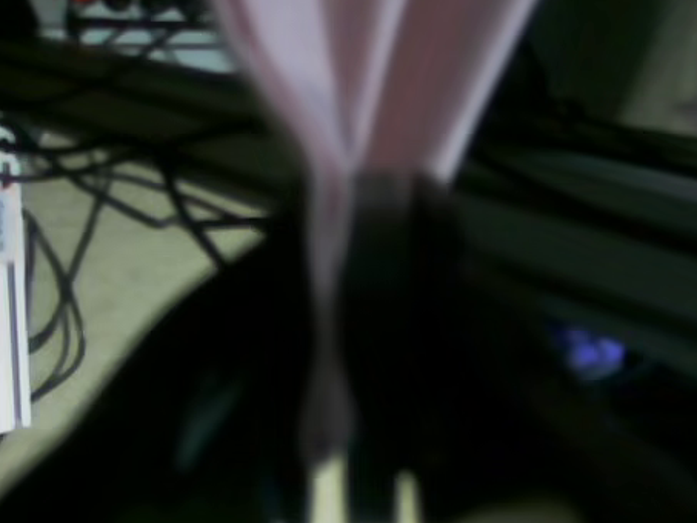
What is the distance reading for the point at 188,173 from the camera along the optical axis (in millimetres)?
501

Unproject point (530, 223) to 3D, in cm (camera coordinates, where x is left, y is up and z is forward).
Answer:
(-6.9, 1.4, 31.6)

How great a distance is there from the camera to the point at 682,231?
0.280 m

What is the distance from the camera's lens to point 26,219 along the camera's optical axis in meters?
0.875

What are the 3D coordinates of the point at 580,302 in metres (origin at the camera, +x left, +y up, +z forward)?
(-0.086, -0.015, 0.306)

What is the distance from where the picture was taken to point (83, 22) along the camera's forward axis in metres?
0.753

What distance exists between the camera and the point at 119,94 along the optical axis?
551 millimetres

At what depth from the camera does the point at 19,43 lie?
0.669m

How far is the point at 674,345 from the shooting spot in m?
0.284

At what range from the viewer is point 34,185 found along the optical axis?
2.902ft

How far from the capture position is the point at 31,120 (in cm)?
62.9
